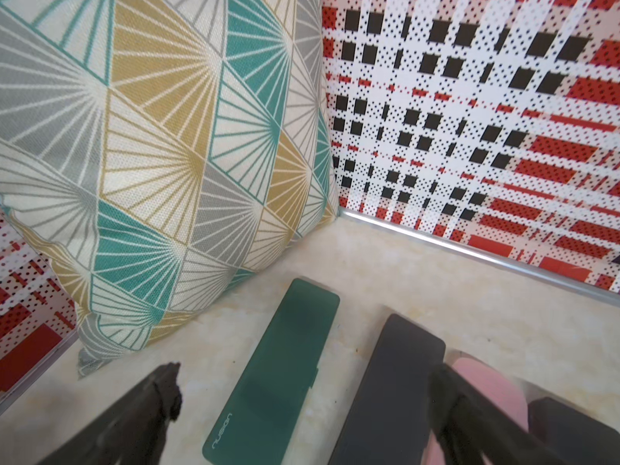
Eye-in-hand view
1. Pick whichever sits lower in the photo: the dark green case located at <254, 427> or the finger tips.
The dark green case located at <254, 427> is lower in the photo.
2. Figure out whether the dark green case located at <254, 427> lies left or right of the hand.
Looks like left.
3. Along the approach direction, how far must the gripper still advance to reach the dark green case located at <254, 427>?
Close to 3.0 in.
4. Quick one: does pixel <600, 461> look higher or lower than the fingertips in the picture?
In the picture, pixel <600, 461> appears lower than the fingertips.
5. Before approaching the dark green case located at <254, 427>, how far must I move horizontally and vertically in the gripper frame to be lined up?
Shift 1.7 in to the left and 6.8 in down.
